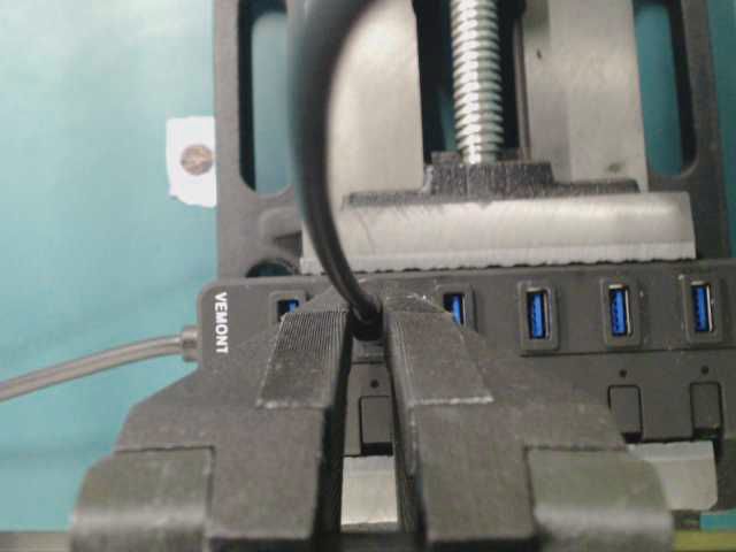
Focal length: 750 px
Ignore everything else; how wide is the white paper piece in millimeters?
16 millimetres
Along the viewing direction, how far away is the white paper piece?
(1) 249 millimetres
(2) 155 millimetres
(1) 249 millimetres
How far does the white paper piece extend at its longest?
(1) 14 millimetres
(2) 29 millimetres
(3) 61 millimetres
(2) 29 millimetres
